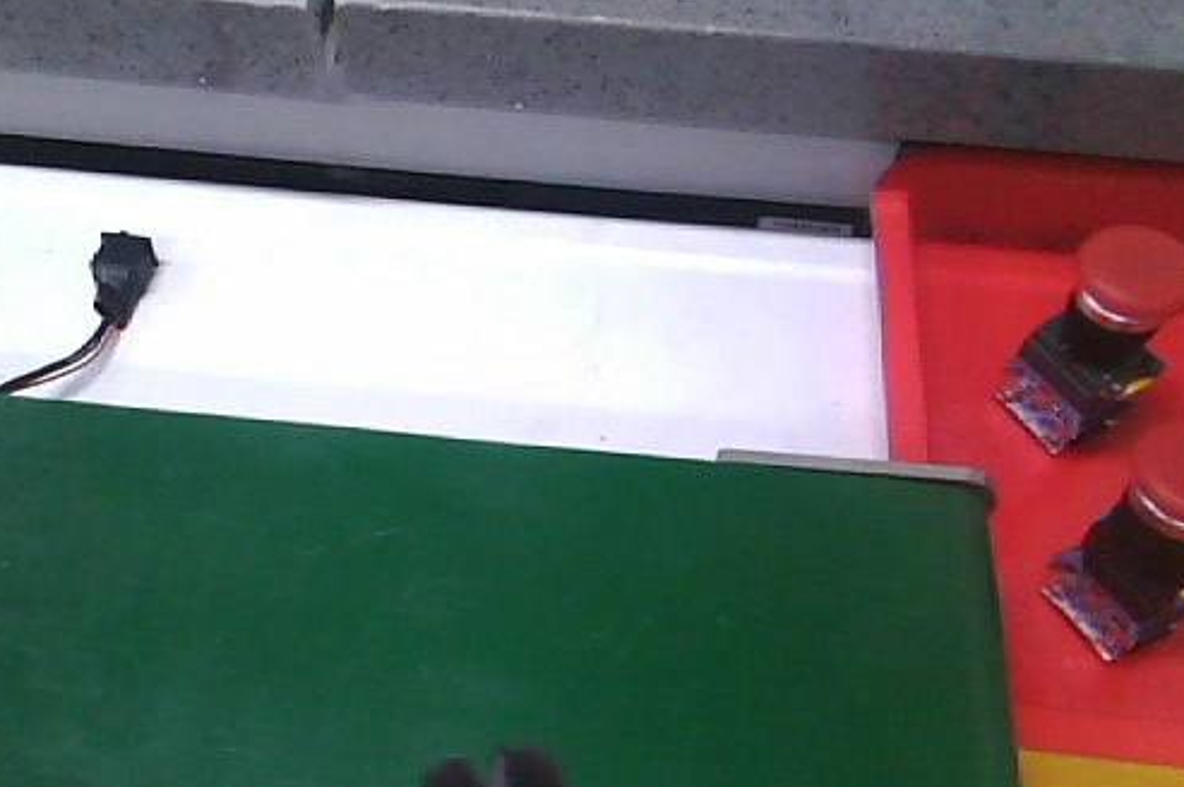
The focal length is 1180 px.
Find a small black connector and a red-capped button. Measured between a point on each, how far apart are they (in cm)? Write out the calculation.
Small black connector: at (126, 265), depth ~ 47.1 cm
Red-capped button: at (1139, 272), depth ~ 36.6 cm
Gap across the image ~ 34.3 cm
Depth gap = 47.1 - 36.6 = 10.5 cm
Total distance = sqrt(gap across the image**2 + depth gap**2) = sqrt(34.3**2 + 10.5**2) = 35.9 cm
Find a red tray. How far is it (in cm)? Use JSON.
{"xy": [978, 229], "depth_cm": 46.9}
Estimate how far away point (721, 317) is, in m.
0.466
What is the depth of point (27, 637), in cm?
31.6
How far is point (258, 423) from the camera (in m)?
0.353
